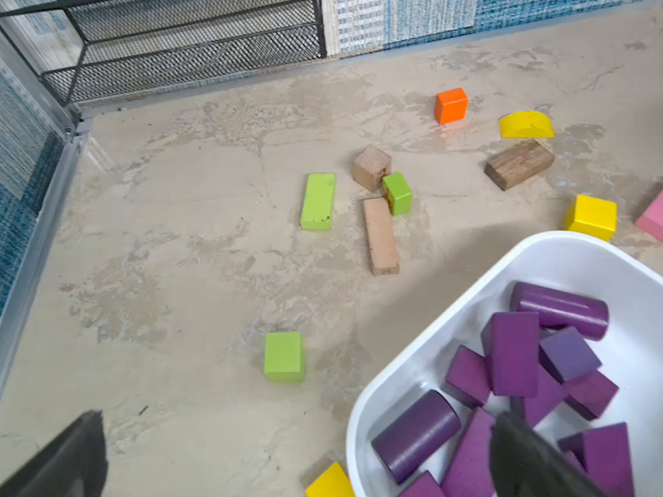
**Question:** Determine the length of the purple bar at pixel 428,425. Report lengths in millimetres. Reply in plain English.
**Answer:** The physical length of the purple bar at pixel 428,425 comes to roughly 58 mm.

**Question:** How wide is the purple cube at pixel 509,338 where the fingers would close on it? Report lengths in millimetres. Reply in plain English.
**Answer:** The breadth of the purple cube at pixel 509,338 is about 34 mm.

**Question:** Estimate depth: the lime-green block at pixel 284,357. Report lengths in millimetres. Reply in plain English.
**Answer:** Measured from the camera, the lime-green block at pixel 284,357 is 308 mm away.

